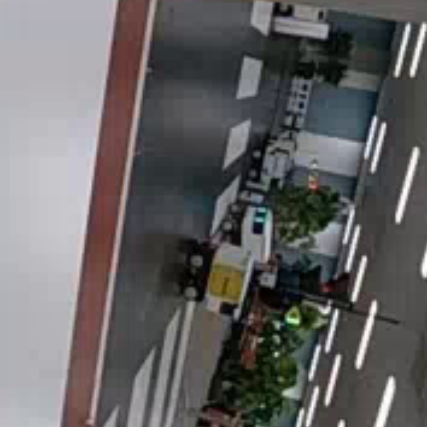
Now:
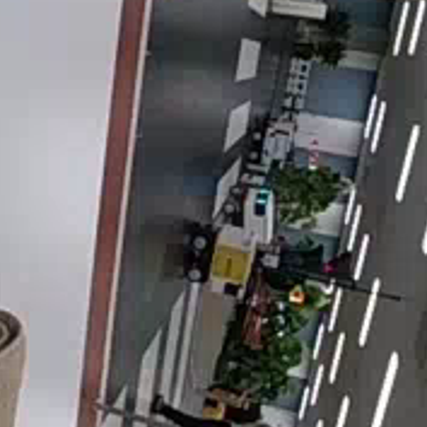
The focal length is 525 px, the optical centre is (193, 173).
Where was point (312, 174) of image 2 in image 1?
[311, 194]
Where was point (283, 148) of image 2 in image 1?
[283, 167]
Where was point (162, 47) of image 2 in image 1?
[163, 64]
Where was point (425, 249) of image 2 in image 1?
[424, 273]
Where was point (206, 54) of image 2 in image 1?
[207, 72]
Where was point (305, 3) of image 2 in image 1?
[307, 23]
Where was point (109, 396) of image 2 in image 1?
[100, 417]
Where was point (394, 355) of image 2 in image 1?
[391, 380]
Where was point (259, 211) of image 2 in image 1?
[257, 229]
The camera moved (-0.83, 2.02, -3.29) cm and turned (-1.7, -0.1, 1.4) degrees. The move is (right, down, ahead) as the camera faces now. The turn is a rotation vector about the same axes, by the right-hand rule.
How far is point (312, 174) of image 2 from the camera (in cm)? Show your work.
In image 1: (311, 194)
Lens distortion: small
Without the rotation = (311, 194) rotated by (1.7, 0.1, -1.4) degrees = (312, 176)
Disparity in y = 176 − 174 = 2 px, too small to triangulate
Depth ≈ 951.7 cm
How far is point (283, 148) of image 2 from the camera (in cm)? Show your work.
In image 1: (283, 167)
Lens distortion: small
Without the rotation = (283, 167) rotated by (1.7, 0.1, -1.4) degrees = (284, 149)
Disparity in x = 284 − 283 = 1 px, too small to triangulate
Depth ≈ 975.9 cm
